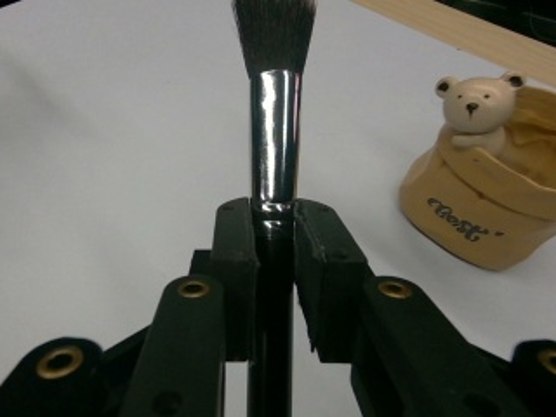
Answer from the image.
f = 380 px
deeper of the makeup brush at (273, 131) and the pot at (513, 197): The pot
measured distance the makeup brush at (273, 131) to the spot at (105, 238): 195 millimetres
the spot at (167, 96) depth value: 324 millimetres
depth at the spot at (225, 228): 83 millimetres
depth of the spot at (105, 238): 240 millimetres
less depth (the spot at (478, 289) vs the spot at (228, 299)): The spot at (228, 299)
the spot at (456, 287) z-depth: 229 millimetres
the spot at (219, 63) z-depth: 353 millimetres
